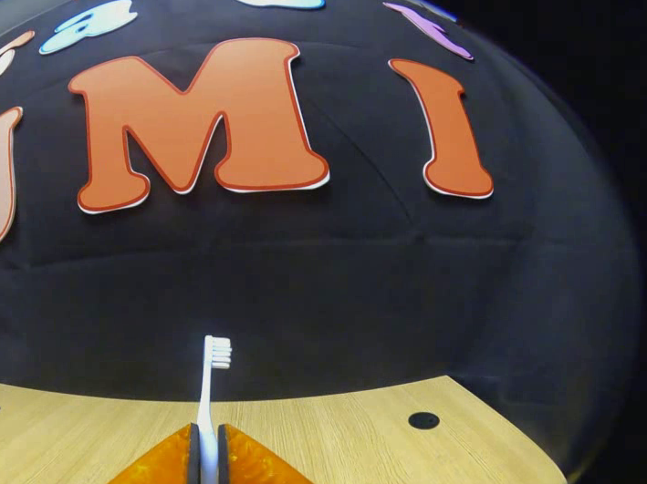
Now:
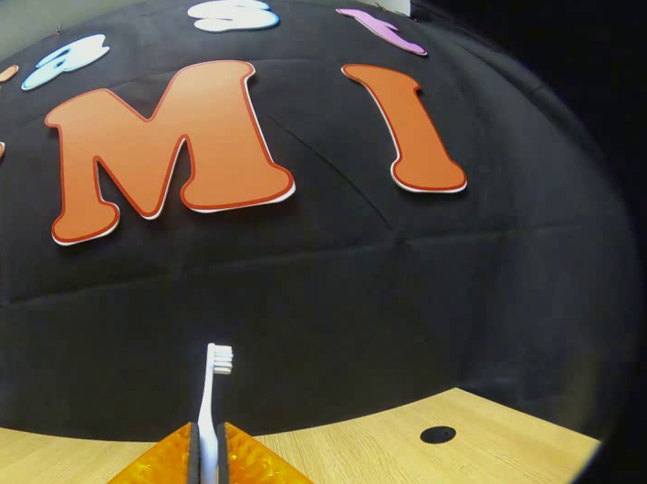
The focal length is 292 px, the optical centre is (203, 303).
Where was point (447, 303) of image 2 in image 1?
[451, 301]
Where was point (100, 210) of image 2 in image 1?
[130, 180]
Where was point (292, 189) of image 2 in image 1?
[326, 177]
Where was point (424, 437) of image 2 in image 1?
[412, 420]
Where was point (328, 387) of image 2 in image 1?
[332, 364]
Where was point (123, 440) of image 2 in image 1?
[139, 399]
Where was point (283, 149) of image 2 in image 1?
[321, 137]
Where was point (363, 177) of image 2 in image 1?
[396, 173]
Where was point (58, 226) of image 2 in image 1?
[84, 194]
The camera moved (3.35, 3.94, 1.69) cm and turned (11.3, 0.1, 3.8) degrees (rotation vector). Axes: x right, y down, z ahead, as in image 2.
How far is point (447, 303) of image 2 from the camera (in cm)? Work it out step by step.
In image 1: (451, 301)
Lens distortion: too large to triangulate
Estimated depth ≈ 33.2 cm
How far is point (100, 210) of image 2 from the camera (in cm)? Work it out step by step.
In image 1: (130, 180)
Lens distortion: too large to triangulate
Estimated depth ≈ 38.6 cm
